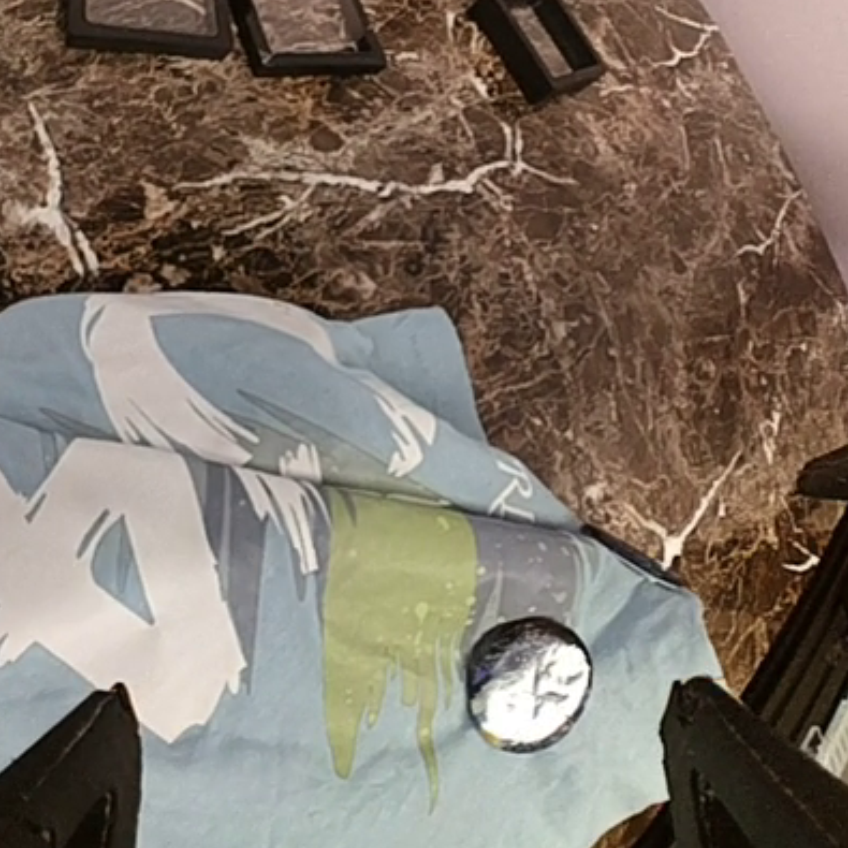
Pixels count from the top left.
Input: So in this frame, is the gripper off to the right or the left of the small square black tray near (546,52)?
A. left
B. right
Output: A.
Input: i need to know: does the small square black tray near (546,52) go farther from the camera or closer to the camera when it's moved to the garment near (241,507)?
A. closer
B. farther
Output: A.
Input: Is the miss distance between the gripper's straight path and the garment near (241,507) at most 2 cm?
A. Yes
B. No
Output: B.
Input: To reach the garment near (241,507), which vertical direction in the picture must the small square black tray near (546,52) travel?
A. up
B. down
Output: B.
